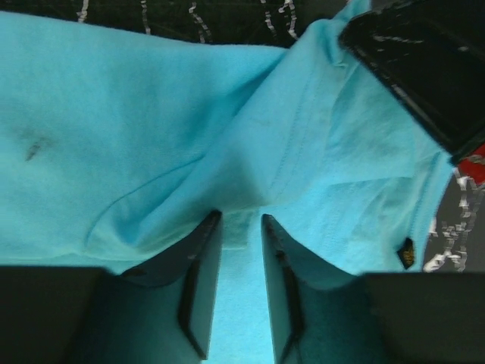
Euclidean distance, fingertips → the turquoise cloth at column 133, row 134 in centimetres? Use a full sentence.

From the fingertips, the distance to the turquoise cloth comes to 6.5cm.

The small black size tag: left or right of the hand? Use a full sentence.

To line up with the small black size tag, the gripper must shift right.

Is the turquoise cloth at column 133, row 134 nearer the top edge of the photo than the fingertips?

Yes.

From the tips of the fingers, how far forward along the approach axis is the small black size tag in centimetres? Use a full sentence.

Measured along the approach axis, the fingertips are short of the small black size tag by 1.9cm.

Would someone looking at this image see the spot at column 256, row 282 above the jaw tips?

No.

